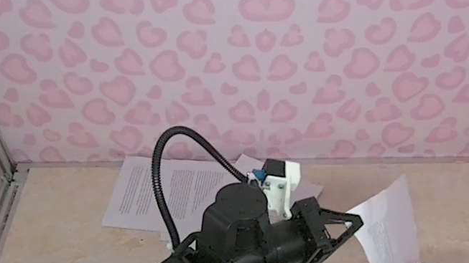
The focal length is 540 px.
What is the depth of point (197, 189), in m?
1.181
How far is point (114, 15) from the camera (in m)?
0.994
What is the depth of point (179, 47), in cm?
104.9
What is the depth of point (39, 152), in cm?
125.0
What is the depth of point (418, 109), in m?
1.160
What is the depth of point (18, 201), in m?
1.189
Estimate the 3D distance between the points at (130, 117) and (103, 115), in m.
0.058
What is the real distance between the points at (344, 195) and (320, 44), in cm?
32.6
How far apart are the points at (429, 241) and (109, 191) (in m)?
0.687
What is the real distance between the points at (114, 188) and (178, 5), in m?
0.423
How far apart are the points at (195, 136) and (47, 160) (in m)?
0.715
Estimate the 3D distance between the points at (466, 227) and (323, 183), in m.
0.309
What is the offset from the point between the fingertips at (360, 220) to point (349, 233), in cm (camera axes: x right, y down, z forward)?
-2.0, 1.7, -2.3
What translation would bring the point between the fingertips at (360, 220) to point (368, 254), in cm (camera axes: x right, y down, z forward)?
0.9, 4.5, -0.6
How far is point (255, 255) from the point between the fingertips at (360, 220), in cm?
16.7
